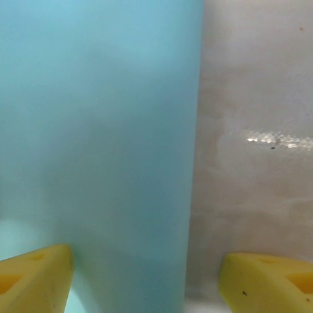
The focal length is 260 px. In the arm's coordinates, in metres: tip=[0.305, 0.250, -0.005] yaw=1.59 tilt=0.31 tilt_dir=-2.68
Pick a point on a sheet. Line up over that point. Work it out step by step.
Sheet: at (74, 117)
Spot straight below the gripper: (153, 256)
Error right in the picture: about -0.022 m
Error up in the picture: about 0.050 m
Picture right, in the arm's axes = (cos(yaw), sin(yaw)) = (cos(1.59), sin(1.59)) = (-0.019, 1.000)
Picture up, in the arm's axes = (-sin(yaw), cos(yaw)) = (-1.000, -0.019)
Move = error right * picture right + error up * picture up = -0.022 * (-0.019, 1.000) + 0.050 * (-1.000, -0.019) = (-0.050, -0.023) m
Goal = tip + move = (0.305, 0.250) + (-0.050, -0.023) = (0.255, 0.227) m
Distance to move = sqrt((-0.050)^2 + (-0.023)^2) = 0.055 m
Lined up before moving (within 0.02 m)? 0.055 >= 0.02, so no
